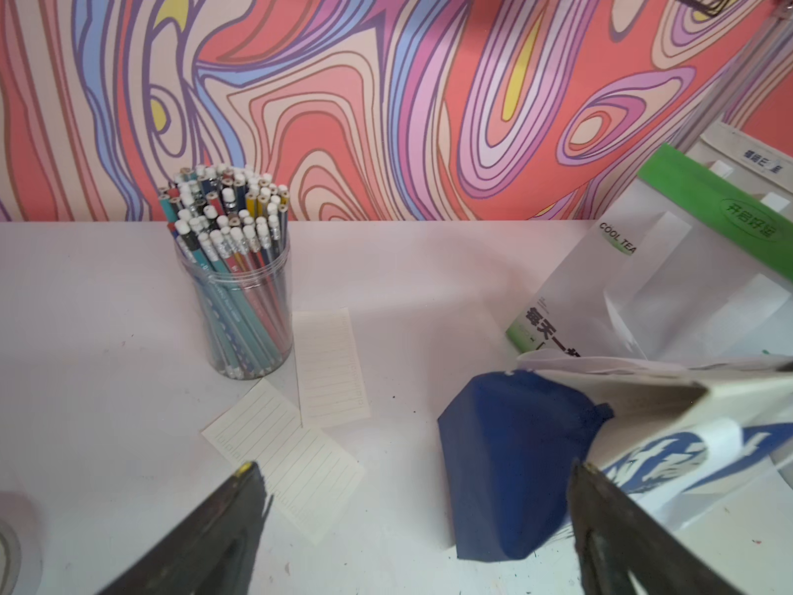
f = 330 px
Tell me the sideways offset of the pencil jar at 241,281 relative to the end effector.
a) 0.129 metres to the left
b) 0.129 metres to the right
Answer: a
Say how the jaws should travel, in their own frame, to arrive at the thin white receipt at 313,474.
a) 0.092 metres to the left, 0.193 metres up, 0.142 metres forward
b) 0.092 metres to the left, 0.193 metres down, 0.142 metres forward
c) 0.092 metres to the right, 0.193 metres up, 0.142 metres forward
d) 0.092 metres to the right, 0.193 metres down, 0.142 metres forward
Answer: b
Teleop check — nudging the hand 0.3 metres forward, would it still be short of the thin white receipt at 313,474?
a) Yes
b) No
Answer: b
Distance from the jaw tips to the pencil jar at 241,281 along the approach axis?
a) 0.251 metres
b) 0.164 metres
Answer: b
